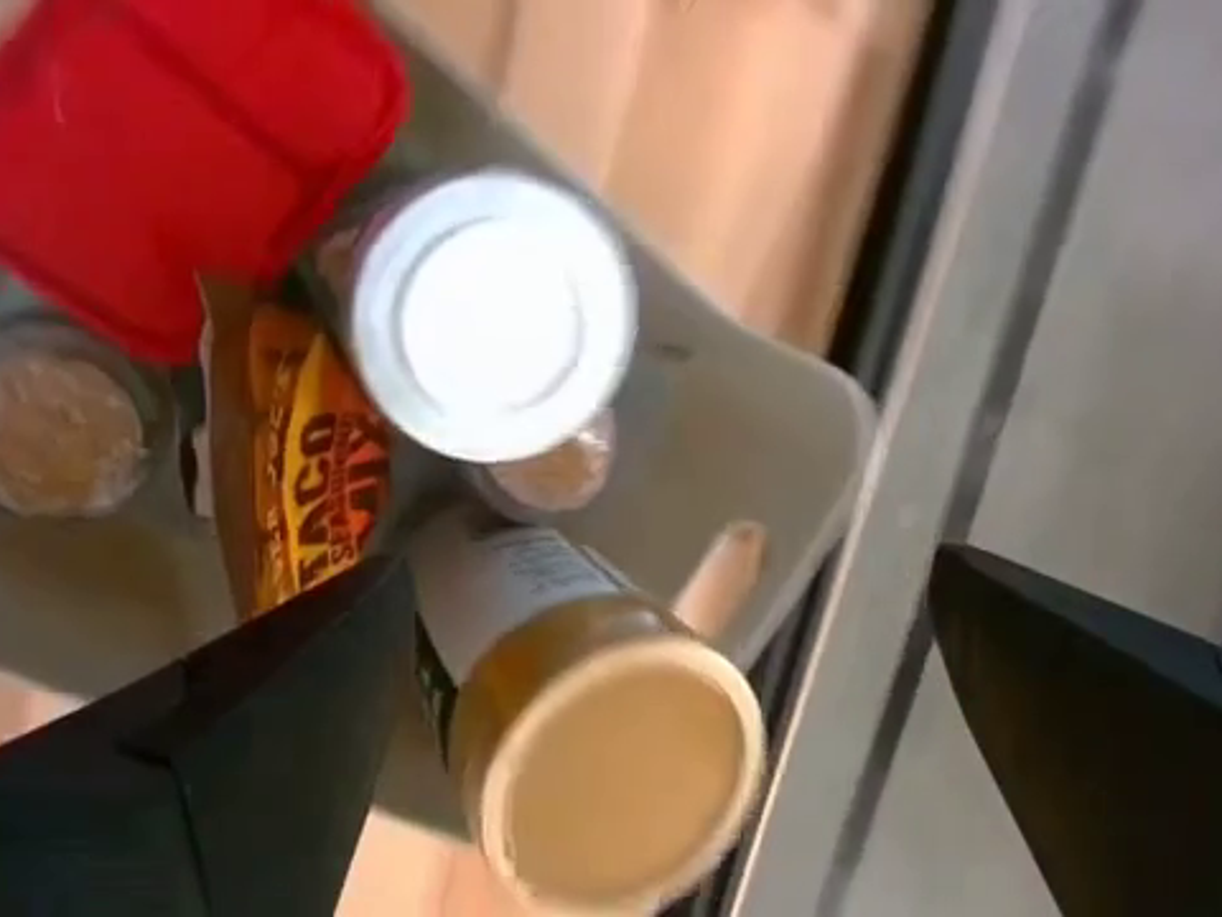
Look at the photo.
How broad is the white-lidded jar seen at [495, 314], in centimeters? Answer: 4.6
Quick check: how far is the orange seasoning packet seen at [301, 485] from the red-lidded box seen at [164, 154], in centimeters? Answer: 5.6
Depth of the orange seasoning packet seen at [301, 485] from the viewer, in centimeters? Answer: 14.2
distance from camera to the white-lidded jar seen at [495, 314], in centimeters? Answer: 12.7
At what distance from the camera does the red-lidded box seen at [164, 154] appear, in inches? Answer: 4.9
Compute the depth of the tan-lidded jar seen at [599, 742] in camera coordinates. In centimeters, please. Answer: 14.8
